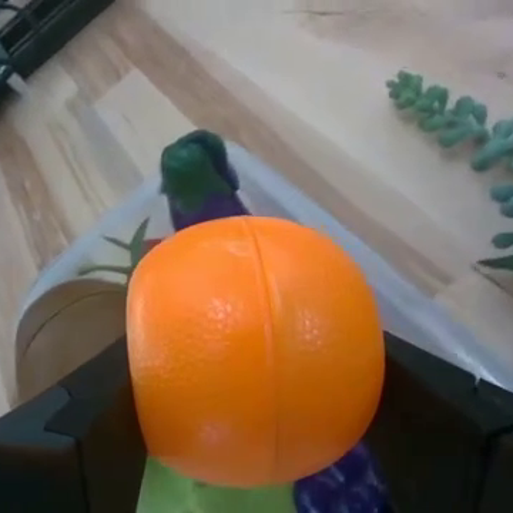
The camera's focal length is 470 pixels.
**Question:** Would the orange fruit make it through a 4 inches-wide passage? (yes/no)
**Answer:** yes

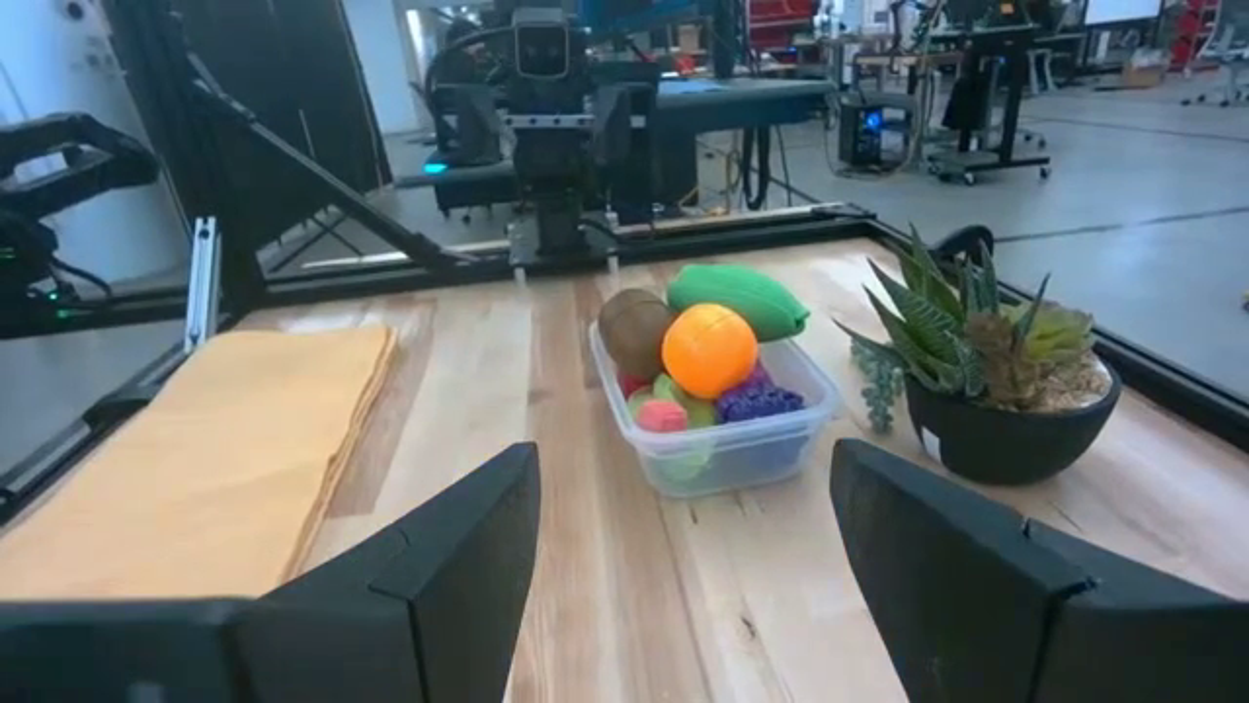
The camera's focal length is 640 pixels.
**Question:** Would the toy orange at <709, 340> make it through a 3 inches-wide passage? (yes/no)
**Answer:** yes

